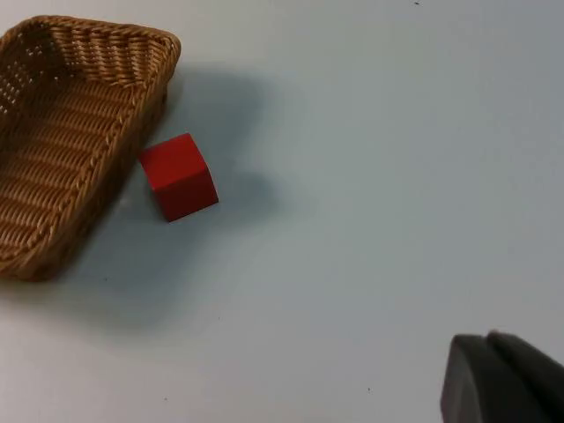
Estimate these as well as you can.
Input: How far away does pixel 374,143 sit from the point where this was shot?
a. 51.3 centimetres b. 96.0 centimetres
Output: a
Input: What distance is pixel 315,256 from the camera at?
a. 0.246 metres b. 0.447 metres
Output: b
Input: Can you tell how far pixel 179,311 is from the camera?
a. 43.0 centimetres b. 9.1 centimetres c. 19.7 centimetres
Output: a
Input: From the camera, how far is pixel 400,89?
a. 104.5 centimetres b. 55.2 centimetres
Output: b
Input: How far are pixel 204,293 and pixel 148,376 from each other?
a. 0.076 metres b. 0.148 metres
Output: a
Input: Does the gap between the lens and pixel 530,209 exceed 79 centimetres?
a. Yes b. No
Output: b
